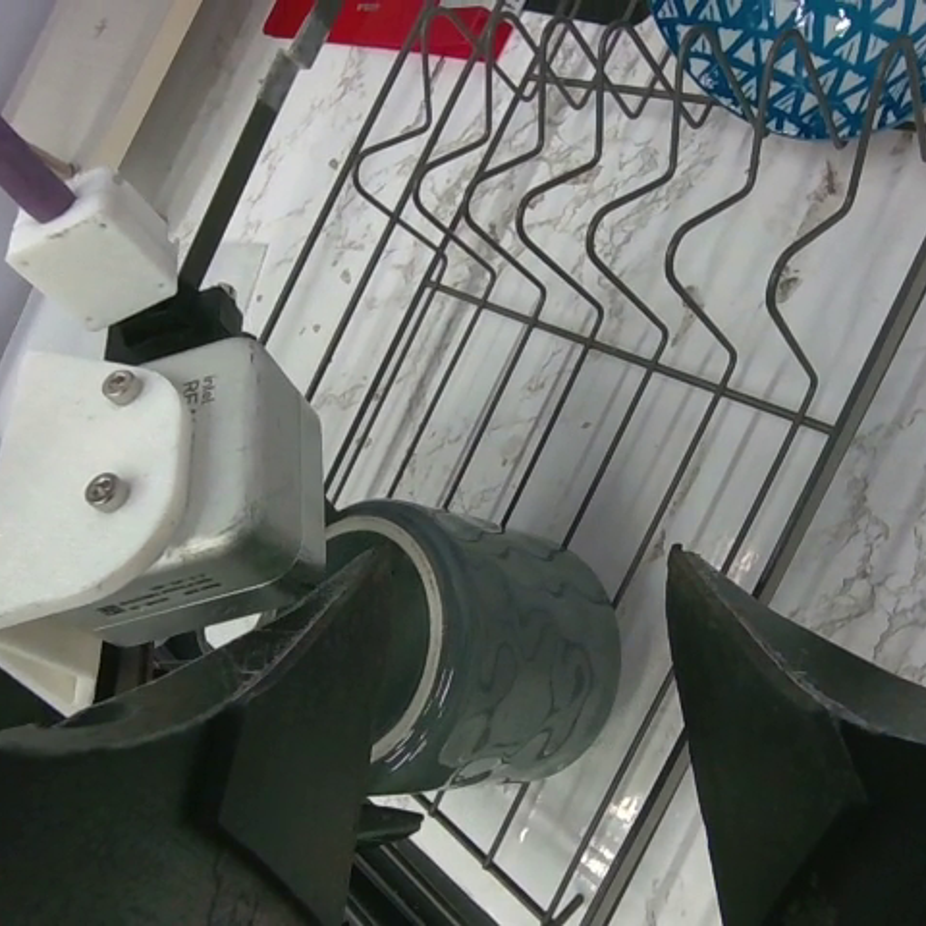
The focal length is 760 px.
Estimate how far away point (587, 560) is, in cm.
30.5
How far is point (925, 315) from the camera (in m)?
0.260
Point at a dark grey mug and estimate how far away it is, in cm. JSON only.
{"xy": [500, 683], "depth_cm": 21.1}
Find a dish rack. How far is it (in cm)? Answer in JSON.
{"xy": [527, 326], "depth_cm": 34.8}
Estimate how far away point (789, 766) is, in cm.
7.8
